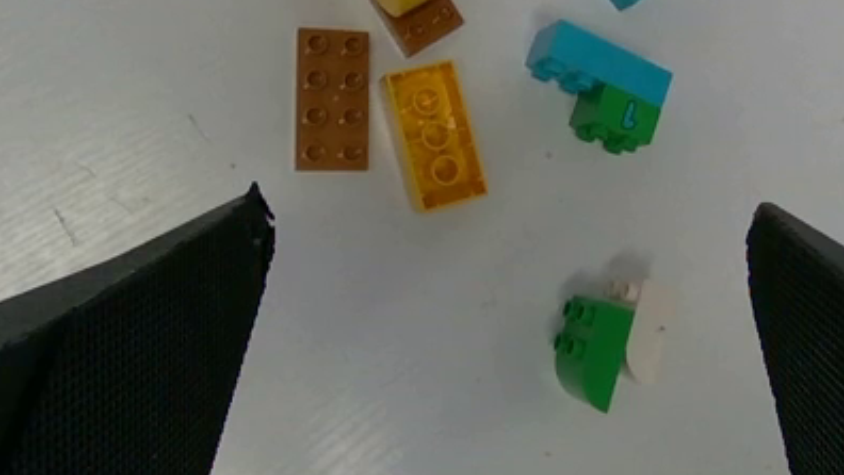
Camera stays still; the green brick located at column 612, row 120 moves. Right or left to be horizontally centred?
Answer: left
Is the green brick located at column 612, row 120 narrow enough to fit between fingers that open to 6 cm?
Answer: yep
